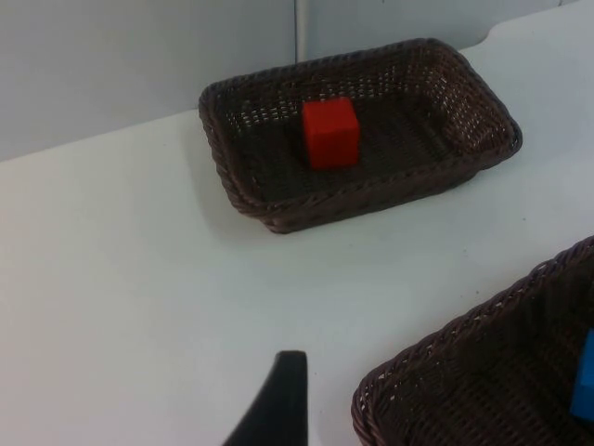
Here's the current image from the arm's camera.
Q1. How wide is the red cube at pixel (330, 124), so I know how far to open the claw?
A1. 0.053 metres

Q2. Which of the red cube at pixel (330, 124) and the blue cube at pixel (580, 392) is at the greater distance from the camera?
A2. the red cube

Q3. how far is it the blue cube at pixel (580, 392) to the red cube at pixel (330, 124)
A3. 0.319 metres

